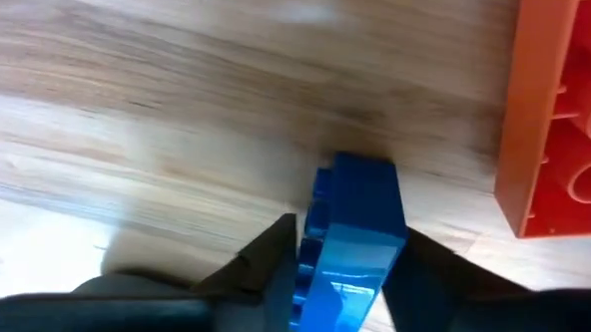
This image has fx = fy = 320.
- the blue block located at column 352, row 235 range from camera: 8 centimetres
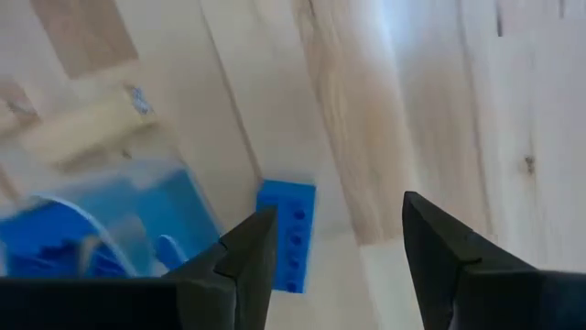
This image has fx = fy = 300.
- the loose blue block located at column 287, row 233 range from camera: 17 centimetres
